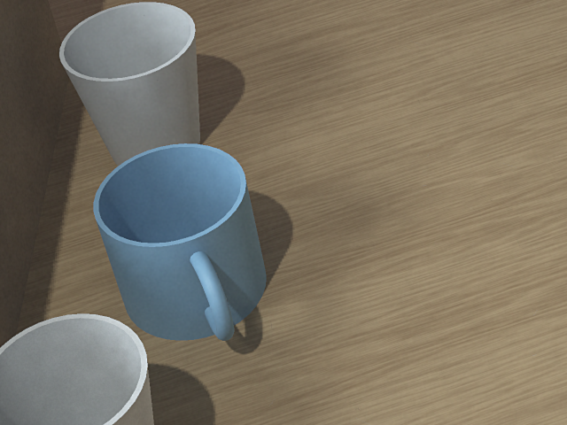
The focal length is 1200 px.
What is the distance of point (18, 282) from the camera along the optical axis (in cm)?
74.6

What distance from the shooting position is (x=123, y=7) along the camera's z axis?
0.82 meters

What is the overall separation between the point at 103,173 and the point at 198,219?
0.11 metres

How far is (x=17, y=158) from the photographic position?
2.539 feet

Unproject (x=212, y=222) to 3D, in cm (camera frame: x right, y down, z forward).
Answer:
(-4.5, 0.6, 75.8)

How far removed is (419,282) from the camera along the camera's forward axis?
28.15 inches

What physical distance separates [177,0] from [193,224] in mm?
296

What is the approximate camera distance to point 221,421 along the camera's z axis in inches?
25.93

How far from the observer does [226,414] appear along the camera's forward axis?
2.170 ft

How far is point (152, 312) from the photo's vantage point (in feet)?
2.29

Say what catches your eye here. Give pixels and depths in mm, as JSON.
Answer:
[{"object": "cup", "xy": [143, 96], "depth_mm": 772}]

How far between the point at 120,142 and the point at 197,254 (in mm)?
175

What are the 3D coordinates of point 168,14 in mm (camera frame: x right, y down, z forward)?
(-78, -135, 819)

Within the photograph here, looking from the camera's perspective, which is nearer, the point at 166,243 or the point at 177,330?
the point at 166,243

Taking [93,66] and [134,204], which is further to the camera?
[93,66]

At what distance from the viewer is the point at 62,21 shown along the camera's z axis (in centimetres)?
99.4

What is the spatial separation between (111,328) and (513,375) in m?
0.22

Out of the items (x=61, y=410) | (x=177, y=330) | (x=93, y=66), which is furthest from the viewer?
(x=93, y=66)
